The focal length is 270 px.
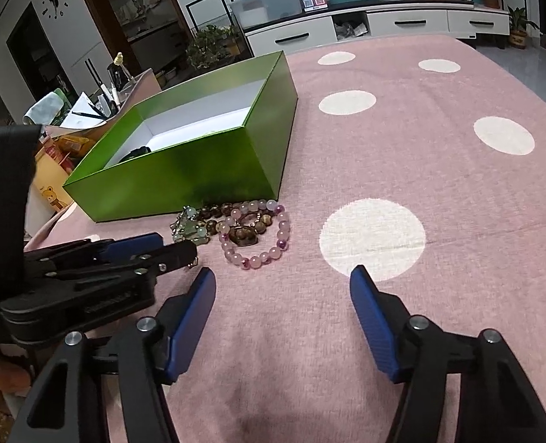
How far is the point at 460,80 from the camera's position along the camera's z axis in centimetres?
25.8

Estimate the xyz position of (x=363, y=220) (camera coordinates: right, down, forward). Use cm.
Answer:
(6.4, 0.0, 18.2)

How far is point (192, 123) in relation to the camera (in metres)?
0.401

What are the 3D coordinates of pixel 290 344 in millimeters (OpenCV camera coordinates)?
(10, 72, 143)

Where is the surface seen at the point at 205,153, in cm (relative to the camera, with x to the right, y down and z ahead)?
(-5.1, -5.1, 19.2)

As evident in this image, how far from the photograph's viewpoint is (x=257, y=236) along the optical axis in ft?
0.672

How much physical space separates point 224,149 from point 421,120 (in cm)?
20.0

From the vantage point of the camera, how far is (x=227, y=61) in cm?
162.7

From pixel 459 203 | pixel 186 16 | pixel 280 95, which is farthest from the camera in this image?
pixel 186 16

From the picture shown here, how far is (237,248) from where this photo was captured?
0.671 ft

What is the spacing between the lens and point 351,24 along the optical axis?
1.406 m

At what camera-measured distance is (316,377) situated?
126 millimetres

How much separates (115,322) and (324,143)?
258 millimetres

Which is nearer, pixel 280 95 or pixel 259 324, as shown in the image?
pixel 259 324

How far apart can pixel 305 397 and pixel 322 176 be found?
171mm

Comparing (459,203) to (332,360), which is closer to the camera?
(332,360)

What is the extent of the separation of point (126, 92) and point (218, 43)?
1519mm

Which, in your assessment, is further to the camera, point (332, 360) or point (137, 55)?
point (137, 55)

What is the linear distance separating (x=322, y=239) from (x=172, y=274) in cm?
12.4

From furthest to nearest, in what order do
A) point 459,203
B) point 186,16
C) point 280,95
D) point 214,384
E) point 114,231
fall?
1. point 186,16
2. point 114,231
3. point 280,95
4. point 459,203
5. point 214,384

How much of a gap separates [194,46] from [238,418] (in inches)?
84.34

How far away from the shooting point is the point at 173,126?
410 millimetres

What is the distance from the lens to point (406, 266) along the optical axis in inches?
5.83
